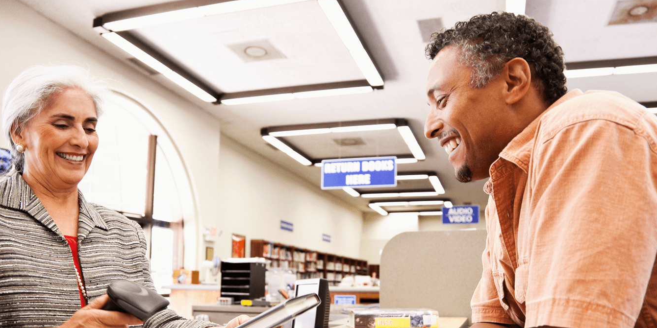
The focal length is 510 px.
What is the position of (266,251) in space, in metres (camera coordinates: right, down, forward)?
(-1.25, 1.77, 10.33)

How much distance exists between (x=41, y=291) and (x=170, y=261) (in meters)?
6.69

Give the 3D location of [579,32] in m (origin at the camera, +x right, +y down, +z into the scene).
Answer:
(2.59, -1.36, 5.26)

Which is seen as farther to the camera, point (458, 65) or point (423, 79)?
point (423, 79)

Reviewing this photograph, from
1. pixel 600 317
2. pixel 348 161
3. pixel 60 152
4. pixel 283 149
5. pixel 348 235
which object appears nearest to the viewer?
pixel 600 317

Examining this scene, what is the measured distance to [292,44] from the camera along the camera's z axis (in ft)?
18.7

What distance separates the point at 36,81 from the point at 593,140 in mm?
1466

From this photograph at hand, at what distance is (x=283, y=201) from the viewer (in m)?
11.7

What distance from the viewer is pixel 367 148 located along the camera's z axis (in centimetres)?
997

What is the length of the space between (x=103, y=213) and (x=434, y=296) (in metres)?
1.58

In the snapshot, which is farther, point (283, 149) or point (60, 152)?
point (283, 149)

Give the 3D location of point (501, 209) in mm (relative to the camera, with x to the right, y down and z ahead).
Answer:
(293, 77, 861)

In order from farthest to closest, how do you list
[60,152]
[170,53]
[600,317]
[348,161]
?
[348,161] → [170,53] → [60,152] → [600,317]

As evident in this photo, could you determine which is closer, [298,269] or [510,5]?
[510,5]

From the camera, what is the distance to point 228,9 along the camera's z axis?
475cm

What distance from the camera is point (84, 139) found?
1.56 metres

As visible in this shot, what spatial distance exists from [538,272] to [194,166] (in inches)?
295

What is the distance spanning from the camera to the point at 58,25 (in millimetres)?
5475

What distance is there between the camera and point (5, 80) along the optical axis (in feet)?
15.7

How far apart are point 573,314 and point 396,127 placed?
310 inches

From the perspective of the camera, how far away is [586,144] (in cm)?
66

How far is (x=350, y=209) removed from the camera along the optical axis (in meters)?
16.5

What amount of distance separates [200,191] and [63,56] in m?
2.96
